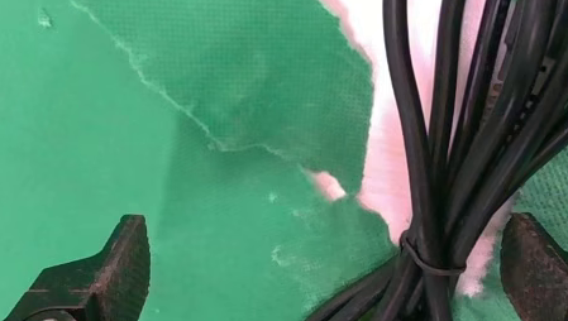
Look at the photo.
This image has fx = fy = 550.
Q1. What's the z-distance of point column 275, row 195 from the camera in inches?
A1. Approx. 7.8 in

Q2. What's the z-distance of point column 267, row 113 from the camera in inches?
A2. Approx. 7.5 in

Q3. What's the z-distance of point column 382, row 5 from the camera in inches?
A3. Approx. 5.9 in

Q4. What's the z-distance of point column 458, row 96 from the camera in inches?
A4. Approx. 6.0 in

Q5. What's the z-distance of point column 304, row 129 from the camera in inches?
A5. Approx. 7.4 in

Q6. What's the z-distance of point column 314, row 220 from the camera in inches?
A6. Approx. 7.6 in

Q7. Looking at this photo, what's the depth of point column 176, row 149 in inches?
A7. Approx. 8.4 in

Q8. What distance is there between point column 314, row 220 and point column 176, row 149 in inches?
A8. Approx. 2.4 in

